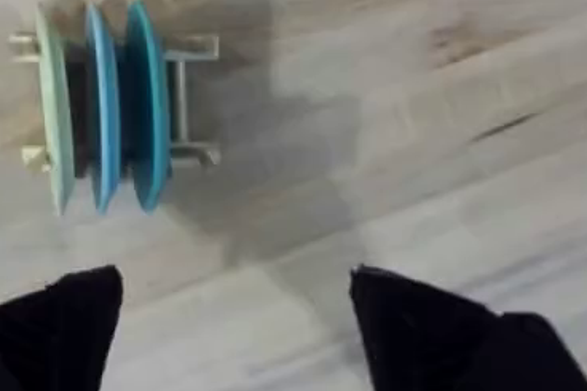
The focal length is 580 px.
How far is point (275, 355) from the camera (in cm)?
45.8
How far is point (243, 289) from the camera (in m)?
0.438
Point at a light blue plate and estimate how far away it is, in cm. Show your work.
Pixel: (104, 88)
Endpoints: (102, 16), (105, 209)
Apparent size = sqrt((105 - 102)^2 + (209 - 16)^2) = 193 px
Real size ≈ 9.5 cm
Distance = focal length * real size / apparent size = 580 * 9.5 / 193 = 28.5 cm
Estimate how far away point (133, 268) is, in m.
0.420
